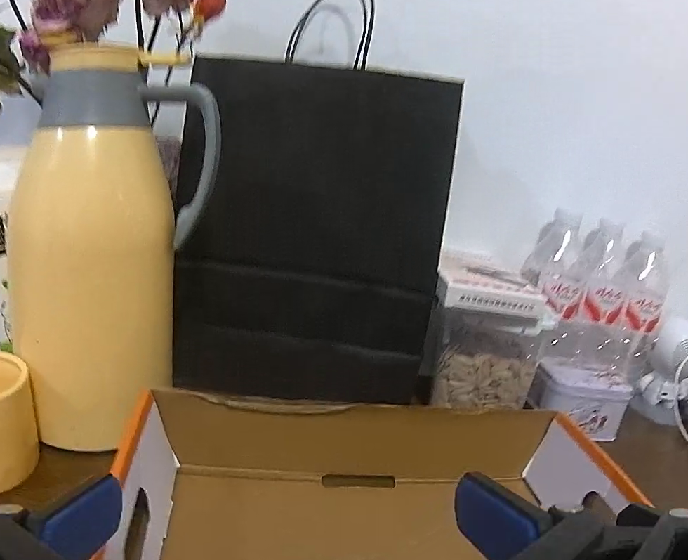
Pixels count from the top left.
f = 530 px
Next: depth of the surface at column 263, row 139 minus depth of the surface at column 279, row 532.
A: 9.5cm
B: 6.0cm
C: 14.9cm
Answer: C: 14.9cm
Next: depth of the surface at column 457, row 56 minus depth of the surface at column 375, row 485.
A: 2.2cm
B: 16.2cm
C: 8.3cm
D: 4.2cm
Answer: B: 16.2cm
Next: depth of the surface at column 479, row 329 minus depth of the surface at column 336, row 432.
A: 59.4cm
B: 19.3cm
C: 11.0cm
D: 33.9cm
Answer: C: 11.0cm
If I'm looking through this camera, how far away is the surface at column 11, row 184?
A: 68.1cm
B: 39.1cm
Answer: B: 39.1cm
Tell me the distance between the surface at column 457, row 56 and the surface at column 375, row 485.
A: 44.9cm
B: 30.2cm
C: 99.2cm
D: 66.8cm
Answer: A: 44.9cm
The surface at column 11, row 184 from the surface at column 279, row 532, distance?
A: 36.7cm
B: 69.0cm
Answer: A: 36.7cm
